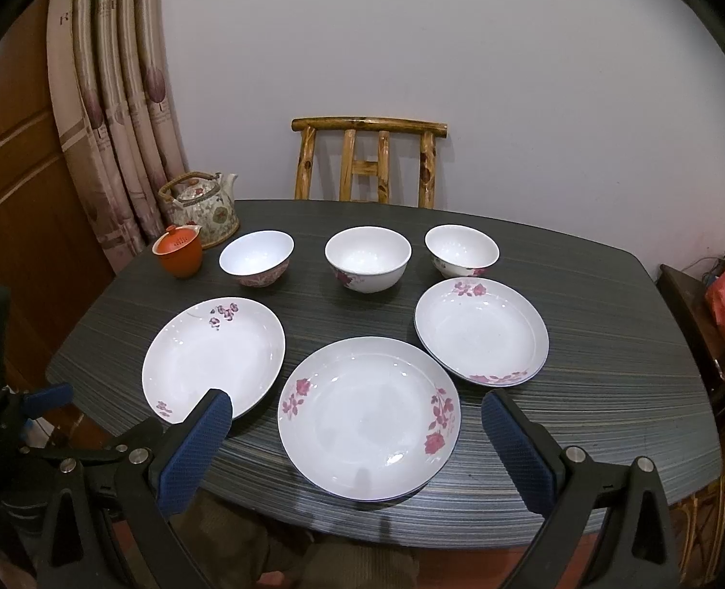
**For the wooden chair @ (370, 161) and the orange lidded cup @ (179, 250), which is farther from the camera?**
The wooden chair

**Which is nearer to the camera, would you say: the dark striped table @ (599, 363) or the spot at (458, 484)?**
The spot at (458, 484)

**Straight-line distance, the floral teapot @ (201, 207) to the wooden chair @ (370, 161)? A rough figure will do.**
0.44 m

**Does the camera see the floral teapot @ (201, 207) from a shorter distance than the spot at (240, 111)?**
Yes

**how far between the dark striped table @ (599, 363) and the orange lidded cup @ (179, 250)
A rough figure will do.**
0.65 m

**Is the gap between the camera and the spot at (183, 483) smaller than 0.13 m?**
Yes

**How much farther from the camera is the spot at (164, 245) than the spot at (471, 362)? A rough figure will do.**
0.08 m

